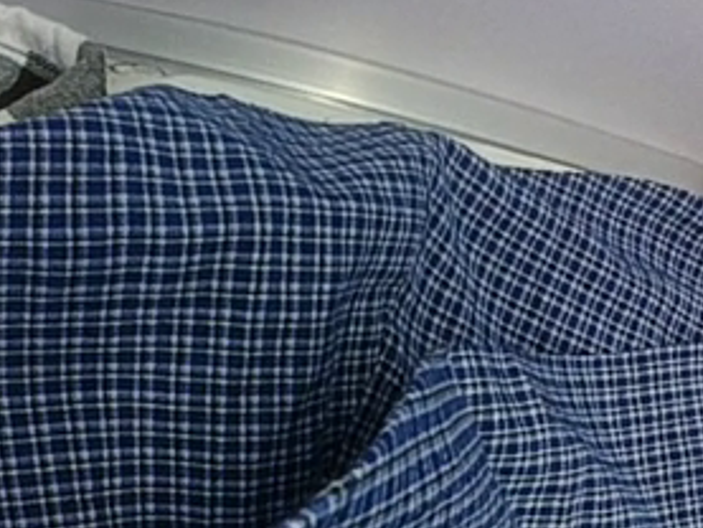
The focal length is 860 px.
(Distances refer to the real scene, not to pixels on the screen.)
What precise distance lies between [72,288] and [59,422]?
0.106ft

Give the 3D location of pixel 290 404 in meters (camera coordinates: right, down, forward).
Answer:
(-0.016, 0.037, 0.221)

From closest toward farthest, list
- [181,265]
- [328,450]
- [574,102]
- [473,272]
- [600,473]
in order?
[181,265], [328,450], [600,473], [473,272], [574,102]

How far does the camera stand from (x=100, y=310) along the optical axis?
19.6 centimetres

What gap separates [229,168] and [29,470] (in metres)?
0.088

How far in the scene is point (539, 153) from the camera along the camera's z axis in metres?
0.354

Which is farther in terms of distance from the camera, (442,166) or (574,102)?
(574,102)

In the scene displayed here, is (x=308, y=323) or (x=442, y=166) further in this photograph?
(x=442, y=166)

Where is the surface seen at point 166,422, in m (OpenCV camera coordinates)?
(-0.046, 0.039, 0.207)

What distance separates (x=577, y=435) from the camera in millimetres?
263

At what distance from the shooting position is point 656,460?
0.900ft

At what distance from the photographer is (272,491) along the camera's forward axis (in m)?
0.221

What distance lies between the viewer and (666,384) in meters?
0.283

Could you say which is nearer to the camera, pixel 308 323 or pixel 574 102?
pixel 308 323

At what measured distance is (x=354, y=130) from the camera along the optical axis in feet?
0.881

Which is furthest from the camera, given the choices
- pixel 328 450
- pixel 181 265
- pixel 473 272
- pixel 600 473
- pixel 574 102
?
pixel 574 102

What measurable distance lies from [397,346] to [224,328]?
6.8cm

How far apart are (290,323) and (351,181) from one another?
0.148 feet

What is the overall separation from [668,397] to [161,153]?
19.0 centimetres

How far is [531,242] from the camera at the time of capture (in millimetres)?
289

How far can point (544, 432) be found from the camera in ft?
0.837

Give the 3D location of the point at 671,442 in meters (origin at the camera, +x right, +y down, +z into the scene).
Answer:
(0.111, 0.061, 0.278)

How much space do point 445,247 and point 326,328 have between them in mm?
66
